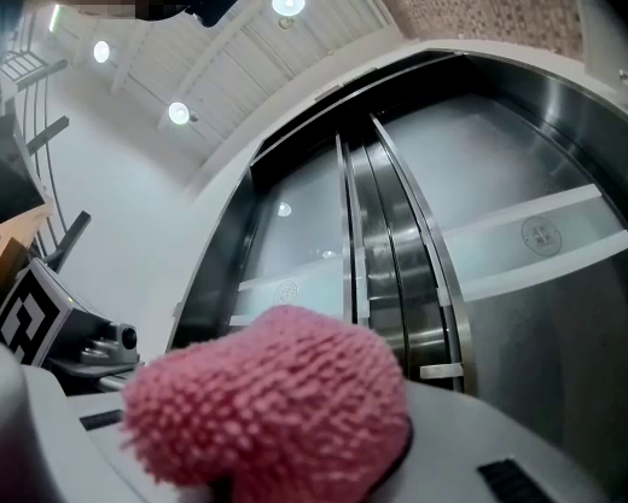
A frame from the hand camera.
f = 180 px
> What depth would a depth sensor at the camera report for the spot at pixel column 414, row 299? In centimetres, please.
42.5
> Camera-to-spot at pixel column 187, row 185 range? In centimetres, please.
396.5
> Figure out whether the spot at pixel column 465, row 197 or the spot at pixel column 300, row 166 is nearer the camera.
spot at pixel column 465, row 197
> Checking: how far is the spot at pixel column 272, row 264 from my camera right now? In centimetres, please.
87.8
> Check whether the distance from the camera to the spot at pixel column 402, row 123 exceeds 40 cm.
yes
